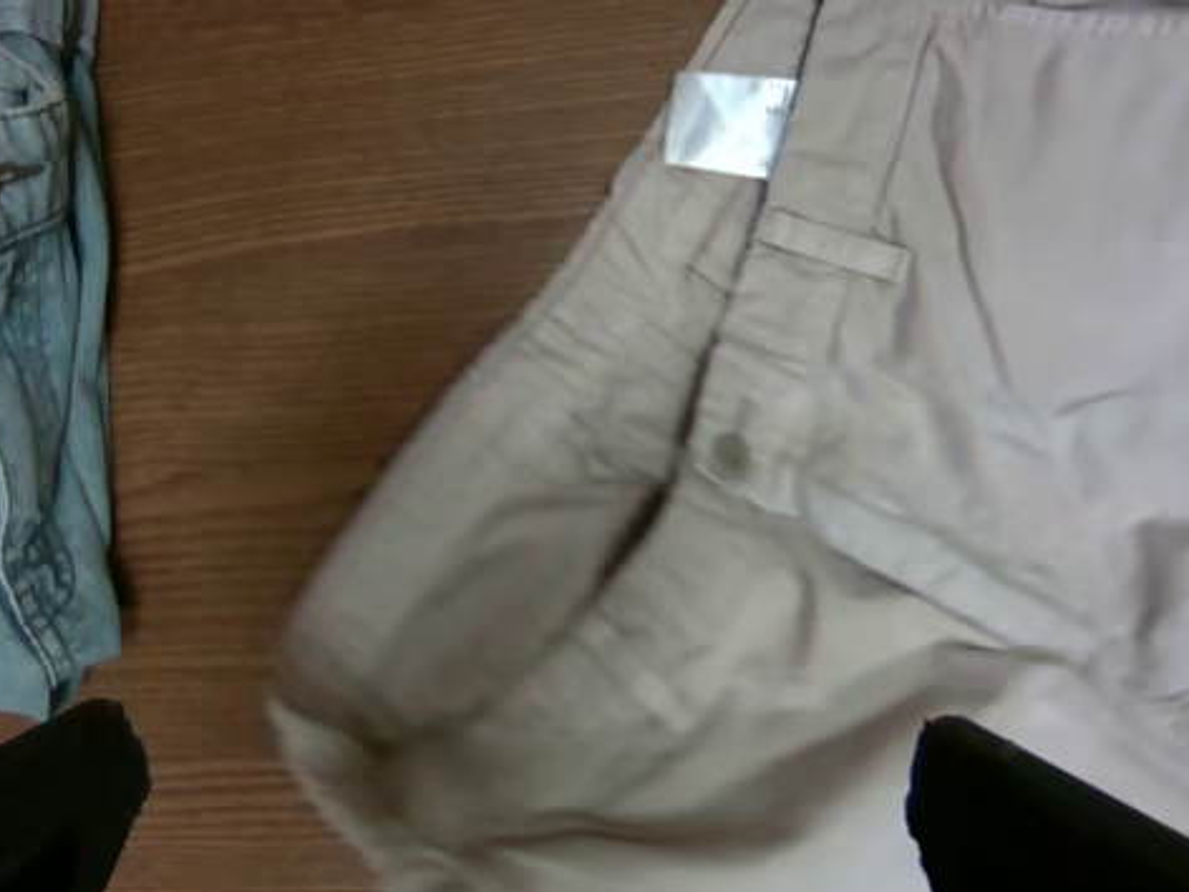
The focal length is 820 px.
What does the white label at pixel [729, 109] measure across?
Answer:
4.4 centimetres
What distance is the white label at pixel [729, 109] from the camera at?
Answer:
30.8 centimetres
